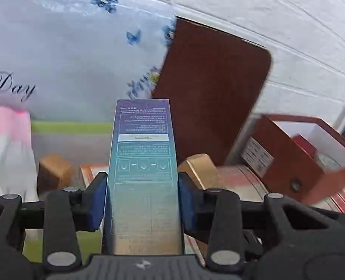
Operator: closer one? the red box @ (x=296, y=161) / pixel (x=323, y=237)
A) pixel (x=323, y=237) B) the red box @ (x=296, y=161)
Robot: A)
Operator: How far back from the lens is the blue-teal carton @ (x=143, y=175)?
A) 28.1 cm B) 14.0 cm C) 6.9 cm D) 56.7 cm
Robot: B)
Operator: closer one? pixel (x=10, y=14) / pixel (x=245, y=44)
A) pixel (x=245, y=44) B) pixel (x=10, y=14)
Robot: B)
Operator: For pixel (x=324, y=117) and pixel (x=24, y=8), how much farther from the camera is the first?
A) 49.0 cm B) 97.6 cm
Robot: A)
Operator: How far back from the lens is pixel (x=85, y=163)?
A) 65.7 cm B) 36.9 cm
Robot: B)
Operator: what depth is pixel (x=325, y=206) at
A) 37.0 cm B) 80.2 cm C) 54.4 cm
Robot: C)
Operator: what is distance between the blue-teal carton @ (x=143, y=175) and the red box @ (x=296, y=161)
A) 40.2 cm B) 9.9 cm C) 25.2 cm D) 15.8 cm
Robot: A)
